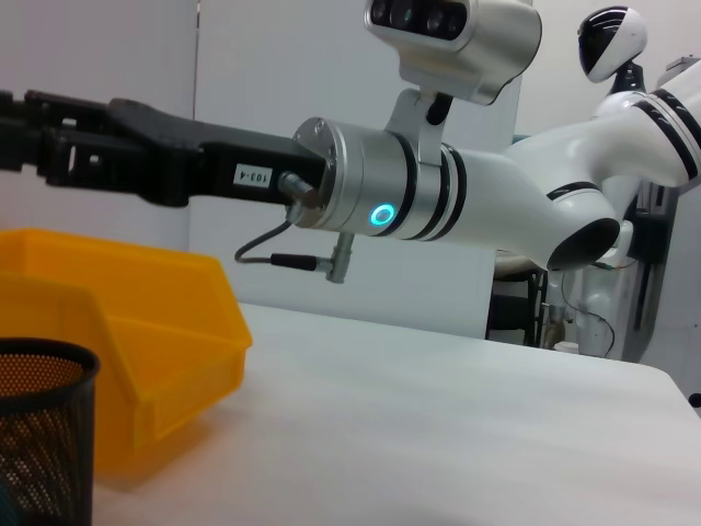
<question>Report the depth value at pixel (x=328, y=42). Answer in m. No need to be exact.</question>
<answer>about 0.78 metres</answer>
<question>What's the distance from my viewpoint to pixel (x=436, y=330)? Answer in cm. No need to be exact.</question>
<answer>about 81 centimetres</answer>
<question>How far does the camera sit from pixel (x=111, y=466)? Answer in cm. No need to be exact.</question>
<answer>about 41 centimetres</answer>
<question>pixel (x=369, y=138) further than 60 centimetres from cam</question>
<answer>no</answer>
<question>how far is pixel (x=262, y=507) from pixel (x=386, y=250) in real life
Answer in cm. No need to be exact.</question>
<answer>about 46 centimetres</answer>
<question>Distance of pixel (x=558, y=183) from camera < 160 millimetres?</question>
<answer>no</answer>
